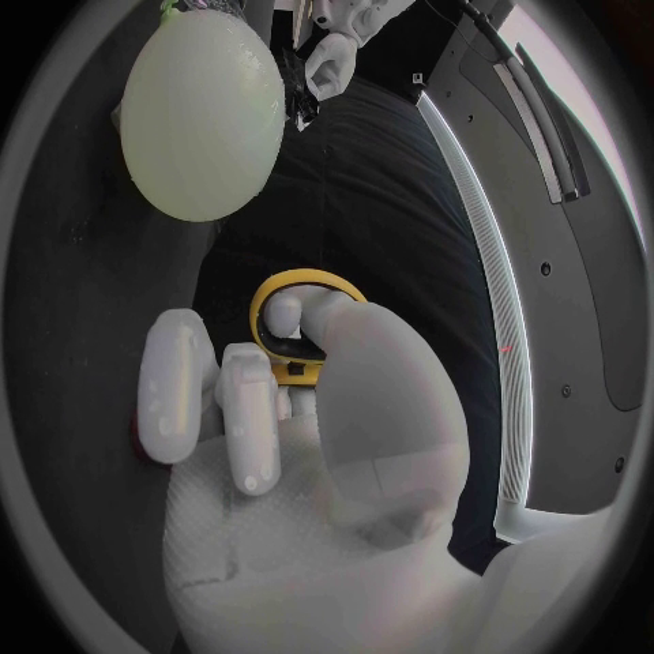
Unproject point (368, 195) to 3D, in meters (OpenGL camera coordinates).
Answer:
(0.262, 0.595, -0.935)

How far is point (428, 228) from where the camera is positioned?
3.416 ft

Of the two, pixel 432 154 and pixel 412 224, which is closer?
pixel 412 224

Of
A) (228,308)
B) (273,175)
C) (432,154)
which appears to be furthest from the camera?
(432,154)

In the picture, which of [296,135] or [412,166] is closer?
[296,135]

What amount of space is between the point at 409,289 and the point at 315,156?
2.628 feet

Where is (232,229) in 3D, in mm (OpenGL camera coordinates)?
(-367, 315, -663)

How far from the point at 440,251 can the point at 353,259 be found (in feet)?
2.28

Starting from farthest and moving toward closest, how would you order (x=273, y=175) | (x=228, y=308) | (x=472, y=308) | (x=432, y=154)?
(x=432, y=154)
(x=472, y=308)
(x=273, y=175)
(x=228, y=308)

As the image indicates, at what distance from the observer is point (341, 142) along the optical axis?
39.65 inches

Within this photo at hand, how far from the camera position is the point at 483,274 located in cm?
115.3

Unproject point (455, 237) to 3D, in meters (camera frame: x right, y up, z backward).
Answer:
(1.012, 0.538, -1.130)

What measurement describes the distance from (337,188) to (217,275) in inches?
27.21

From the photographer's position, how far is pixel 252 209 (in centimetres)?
70.8

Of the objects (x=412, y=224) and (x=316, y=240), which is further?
(x=412, y=224)

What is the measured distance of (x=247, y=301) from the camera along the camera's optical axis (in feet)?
2.04

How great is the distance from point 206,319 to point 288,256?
36.1 centimetres

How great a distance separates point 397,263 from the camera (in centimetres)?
87.4

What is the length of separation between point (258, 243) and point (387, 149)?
123.2 cm

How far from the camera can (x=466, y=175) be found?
1.22 m

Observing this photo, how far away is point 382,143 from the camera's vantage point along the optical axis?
3.768 feet

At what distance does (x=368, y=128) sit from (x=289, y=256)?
1276 mm

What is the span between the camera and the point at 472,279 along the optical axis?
1.08 metres
